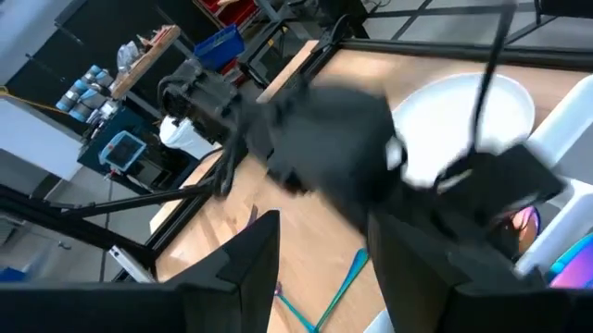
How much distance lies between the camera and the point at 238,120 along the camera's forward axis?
308mm

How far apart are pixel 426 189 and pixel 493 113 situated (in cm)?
27.4

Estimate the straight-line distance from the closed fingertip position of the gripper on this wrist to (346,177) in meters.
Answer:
0.062

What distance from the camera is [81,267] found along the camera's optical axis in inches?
134.21

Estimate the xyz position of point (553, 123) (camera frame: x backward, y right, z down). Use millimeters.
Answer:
(-312, 269, -48)

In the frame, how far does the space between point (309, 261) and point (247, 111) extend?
0.866 feet

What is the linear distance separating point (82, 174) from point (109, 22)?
2.695m

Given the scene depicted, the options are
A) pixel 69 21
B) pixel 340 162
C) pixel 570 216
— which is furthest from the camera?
pixel 69 21

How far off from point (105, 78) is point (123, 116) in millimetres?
707

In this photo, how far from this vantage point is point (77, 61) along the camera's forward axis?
12.251 ft

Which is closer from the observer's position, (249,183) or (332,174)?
(332,174)

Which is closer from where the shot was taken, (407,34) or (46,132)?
(407,34)

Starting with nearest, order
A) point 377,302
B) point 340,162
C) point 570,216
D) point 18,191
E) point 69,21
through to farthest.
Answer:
point 340,162, point 570,216, point 377,302, point 18,191, point 69,21

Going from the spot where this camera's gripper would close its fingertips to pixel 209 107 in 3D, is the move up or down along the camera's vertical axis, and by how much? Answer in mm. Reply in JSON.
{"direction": "up", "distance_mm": 86}

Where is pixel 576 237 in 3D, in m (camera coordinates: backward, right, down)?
(-0.269, 0.253, 0.062)

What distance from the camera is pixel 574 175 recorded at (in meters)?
0.307

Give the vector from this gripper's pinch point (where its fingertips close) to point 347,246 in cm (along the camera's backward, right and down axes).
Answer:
(-32.6, 6.3, 9.5)

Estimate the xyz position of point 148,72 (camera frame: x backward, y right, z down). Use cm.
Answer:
(-287.5, -143.6, -92.8)

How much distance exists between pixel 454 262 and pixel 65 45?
15.843 ft

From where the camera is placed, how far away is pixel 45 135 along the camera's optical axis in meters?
4.585

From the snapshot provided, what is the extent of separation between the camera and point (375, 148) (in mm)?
170

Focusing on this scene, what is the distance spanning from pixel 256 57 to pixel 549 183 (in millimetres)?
2467

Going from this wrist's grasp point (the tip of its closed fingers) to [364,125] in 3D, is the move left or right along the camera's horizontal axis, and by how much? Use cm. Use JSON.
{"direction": "right", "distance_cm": 2.6}

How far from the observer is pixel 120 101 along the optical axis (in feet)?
8.456

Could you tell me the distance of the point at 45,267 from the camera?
4.129 meters

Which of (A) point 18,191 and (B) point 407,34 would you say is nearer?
(A) point 18,191

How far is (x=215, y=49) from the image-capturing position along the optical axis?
3.328 metres
